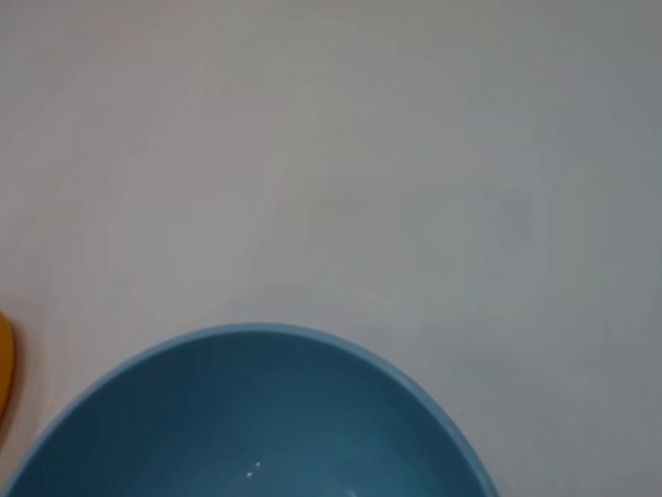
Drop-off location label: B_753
Input: does the spot at (x=581, y=86) sit closer to the lens than the spot at (x=559, y=388) does
Reply YES or NO.
Output: NO
Input: i need the depth for the point at pixel (x=0, y=365)
Output: Its depth is about 32.6 centimetres.
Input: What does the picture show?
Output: A blue bowl sits on a plain pale surface, with part of an orange-yellow object at the left edge.
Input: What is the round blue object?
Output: It looks like a bowl.
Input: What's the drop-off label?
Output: The drop-off label is B_753.
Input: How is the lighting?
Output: The lighting is dim and soft, with the pale surface looking greyish.
Input: What's the range from the camera to the spot at (x=306, y=120)?
Output: 38.8 centimetres.
